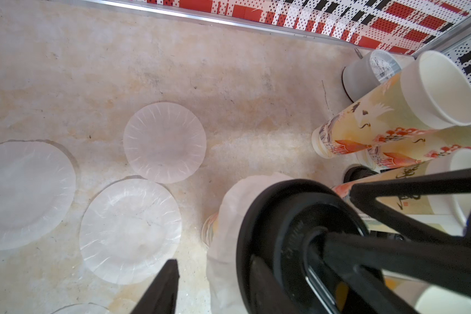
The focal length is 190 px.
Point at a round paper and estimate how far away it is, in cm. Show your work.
Location: (164, 135)
Opposite edges: (123, 142), (206, 142)
Span in pixels = 206 - 123 = 83 px
Actual span ≈ 11.8 cm
Distance = focal length * actual span / span in pixels = 190 * 11.8 / 83 = 27.0 cm
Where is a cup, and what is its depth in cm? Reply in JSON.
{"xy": [424, 102], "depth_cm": 19.6}
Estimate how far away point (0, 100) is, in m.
0.240
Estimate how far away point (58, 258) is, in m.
0.216
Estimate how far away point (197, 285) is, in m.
0.247
